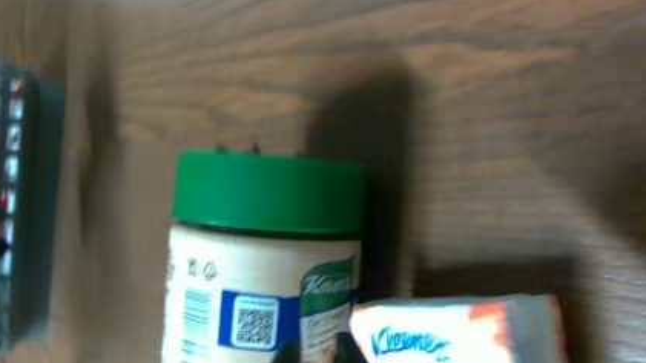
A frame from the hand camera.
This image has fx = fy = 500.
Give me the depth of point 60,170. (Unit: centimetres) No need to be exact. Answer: 59 centimetres.
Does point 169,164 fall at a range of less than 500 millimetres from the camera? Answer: Yes.
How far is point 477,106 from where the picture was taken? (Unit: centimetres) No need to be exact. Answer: 15 centimetres.
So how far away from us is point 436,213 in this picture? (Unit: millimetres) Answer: 162 millimetres.
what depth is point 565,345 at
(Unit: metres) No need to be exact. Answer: 0.13 metres.
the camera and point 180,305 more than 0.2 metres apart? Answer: No.
